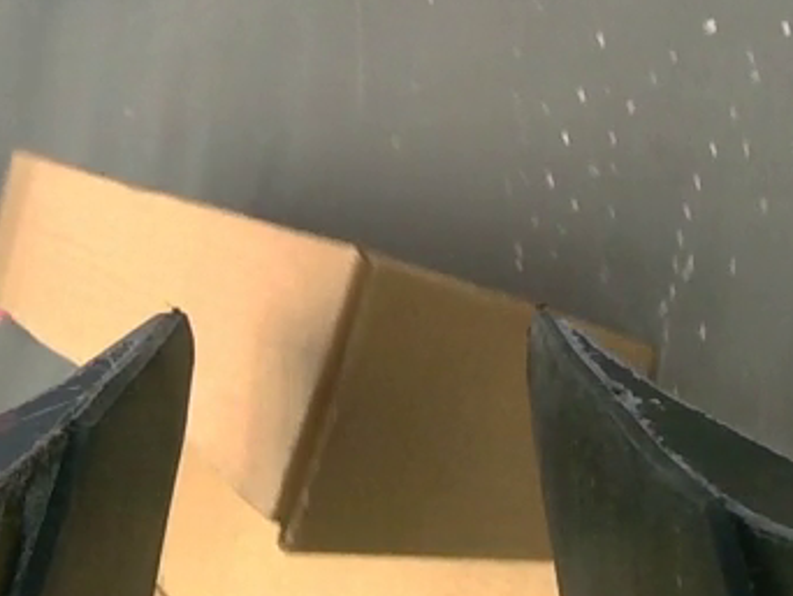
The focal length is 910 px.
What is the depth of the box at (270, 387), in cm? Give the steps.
Real span ≈ 4.6 cm
Opposite edges: (241, 494), (313, 237)
Apparent span = sqrt((313 - 241)^2 + (494 - 237)^2) = 267 px
Distance from the camera = focal length * real span / apparent span = 910 * 4.6 / 267 = 15.7 cm
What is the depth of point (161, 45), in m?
0.426
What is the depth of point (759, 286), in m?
0.194
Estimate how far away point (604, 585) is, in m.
0.102
